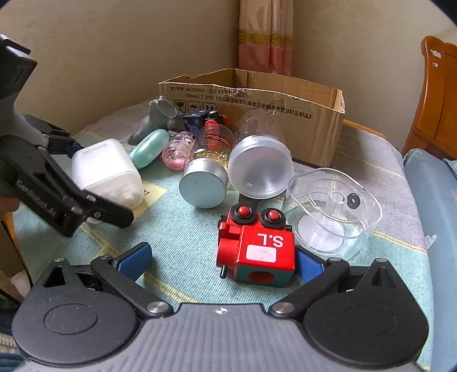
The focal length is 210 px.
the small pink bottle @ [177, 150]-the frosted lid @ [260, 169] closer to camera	frosted lid
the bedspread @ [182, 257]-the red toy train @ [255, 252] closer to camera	red toy train
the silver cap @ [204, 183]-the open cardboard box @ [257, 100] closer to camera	silver cap
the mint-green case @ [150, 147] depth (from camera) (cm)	21.8
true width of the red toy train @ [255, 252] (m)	0.050
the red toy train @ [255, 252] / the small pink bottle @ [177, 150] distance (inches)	5.8
